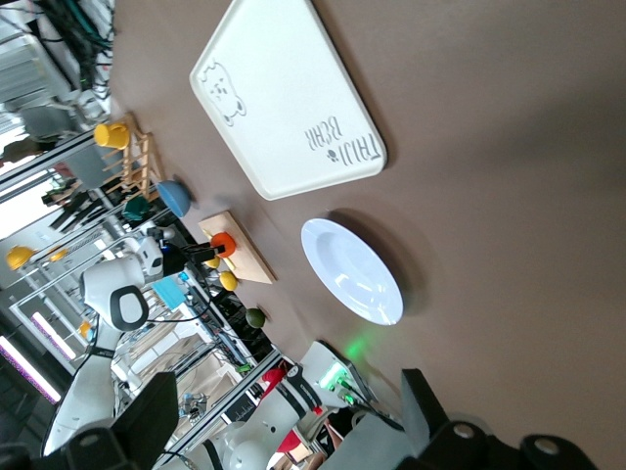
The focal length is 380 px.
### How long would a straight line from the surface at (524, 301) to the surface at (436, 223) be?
13.0 centimeters.

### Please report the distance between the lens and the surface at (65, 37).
102.7 centimeters.

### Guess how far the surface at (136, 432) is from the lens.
11.4 centimeters.

